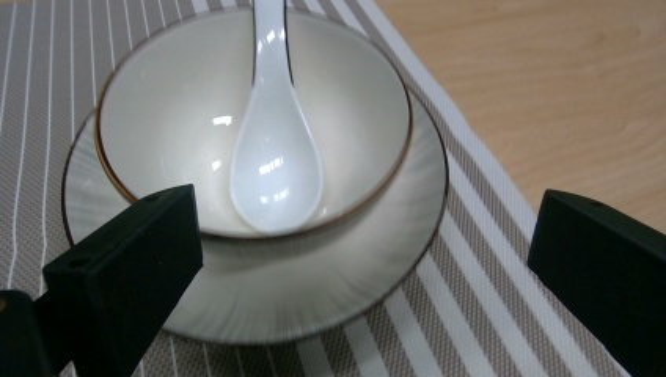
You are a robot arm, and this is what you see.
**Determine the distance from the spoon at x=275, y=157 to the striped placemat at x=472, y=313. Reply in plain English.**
Looks like 122 mm.

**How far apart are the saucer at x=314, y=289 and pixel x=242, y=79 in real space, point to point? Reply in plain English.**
Estimated: 106 mm.

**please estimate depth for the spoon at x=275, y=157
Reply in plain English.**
About 165 mm.

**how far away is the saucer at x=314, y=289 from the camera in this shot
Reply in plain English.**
It's 151 mm away.

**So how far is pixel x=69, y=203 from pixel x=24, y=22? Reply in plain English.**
About 206 mm.

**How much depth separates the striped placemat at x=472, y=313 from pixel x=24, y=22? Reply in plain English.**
By about 89 mm.

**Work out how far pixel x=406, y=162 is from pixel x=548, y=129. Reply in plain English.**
I get 123 mm.

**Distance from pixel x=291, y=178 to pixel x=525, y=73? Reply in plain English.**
I get 215 mm.

